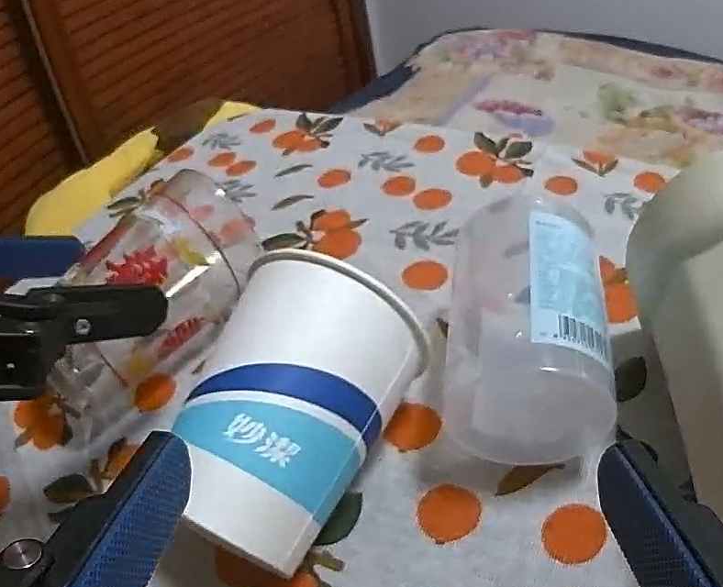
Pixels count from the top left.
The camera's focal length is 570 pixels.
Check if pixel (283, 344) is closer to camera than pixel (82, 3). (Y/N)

Y

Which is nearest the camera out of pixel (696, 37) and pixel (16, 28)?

pixel (16, 28)

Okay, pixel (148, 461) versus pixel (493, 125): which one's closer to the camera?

pixel (148, 461)

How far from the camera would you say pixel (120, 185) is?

55.6 centimetres

